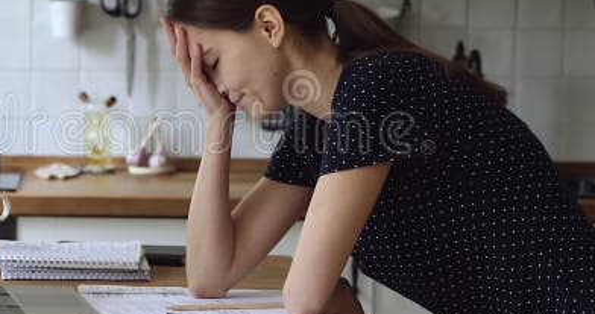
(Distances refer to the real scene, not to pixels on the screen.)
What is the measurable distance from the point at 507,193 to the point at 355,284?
162cm

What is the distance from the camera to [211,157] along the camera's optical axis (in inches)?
87.1

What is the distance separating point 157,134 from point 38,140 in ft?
1.11

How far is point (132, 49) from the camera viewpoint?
3928mm

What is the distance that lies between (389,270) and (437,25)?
6.87 ft

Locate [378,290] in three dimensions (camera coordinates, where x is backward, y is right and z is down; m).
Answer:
(-3.46, 0.20, 0.32)

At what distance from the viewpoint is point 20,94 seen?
3.93 meters

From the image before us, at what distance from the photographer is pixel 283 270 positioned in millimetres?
2431

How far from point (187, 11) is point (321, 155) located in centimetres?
37

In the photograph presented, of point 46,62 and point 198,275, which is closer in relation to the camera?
point 198,275

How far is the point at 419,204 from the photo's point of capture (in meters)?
1.92

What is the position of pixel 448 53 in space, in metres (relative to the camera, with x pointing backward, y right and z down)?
(-4.02, 0.42, -0.29)

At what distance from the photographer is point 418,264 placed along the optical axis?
1955 millimetres

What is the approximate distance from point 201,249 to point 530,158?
54cm

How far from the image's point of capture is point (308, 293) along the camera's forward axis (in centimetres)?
193

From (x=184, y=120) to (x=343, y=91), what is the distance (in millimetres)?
2139

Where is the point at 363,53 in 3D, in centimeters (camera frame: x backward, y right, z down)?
(-201, 9, -15)

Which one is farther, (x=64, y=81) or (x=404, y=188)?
(x=64, y=81)

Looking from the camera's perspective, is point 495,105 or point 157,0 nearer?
point 495,105

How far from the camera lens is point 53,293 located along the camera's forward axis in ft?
6.87

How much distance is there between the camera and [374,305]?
347cm
